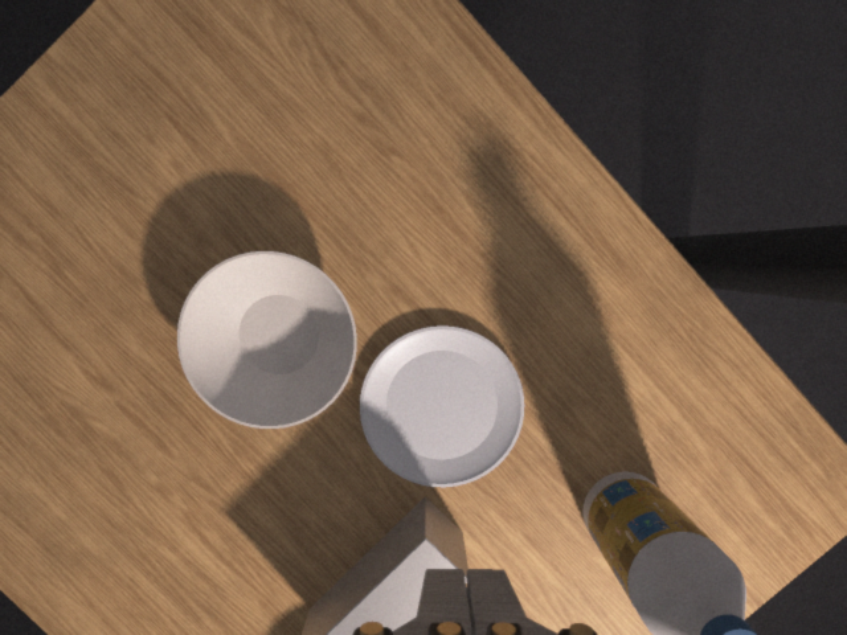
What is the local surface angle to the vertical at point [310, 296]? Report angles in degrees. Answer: 48
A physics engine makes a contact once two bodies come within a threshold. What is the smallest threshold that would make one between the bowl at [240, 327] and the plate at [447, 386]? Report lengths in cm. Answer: 2.5
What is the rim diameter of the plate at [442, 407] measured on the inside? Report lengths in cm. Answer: 12.6
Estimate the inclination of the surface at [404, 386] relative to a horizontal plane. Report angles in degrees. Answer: 0
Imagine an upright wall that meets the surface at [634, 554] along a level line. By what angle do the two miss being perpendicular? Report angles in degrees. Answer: 90
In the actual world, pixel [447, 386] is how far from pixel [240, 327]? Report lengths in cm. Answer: 17.3
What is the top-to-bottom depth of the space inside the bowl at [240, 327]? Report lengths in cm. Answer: 3.7
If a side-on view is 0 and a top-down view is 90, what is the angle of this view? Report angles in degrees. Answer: 84
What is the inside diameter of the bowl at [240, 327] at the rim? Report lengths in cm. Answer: 12.8
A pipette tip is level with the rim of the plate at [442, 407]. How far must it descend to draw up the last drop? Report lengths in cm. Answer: 0.7
